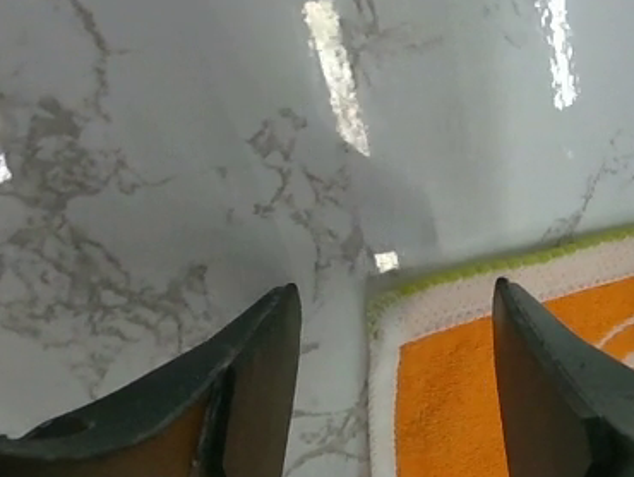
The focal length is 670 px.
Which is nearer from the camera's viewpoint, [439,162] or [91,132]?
[91,132]

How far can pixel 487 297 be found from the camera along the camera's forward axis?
171 millimetres

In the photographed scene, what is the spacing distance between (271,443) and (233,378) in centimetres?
2.8

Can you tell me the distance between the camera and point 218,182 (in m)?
0.139

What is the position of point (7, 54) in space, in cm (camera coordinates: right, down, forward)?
(-5.2, -3.1, 11.9)

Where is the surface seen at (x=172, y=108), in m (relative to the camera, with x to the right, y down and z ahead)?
(-0.027, -0.025, 0.131)

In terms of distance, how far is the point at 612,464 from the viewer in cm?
6.4

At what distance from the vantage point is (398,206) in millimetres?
154

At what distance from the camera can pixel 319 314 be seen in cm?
15.9

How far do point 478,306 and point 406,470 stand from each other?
0.174ft

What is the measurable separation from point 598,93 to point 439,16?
0.161 feet

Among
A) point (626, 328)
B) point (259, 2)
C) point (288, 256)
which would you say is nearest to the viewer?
point (259, 2)

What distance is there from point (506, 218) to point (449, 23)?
0.052 m

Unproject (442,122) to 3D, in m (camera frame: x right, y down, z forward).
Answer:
(0.028, -0.026, 0.148)

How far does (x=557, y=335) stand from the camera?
0.108 metres

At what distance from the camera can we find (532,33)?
14.6cm

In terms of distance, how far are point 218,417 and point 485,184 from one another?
0.095 metres

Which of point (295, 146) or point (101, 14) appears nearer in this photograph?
point (101, 14)

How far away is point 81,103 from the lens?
0.126 meters

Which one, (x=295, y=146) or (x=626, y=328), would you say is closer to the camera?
(x=295, y=146)

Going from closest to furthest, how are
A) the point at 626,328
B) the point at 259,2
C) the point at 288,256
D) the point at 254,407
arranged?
the point at 254,407 → the point at 259,2 → the point at 288,256 → the point at 626,328

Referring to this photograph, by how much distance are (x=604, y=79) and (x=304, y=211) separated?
0.264 feet

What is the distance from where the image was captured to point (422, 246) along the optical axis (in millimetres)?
160
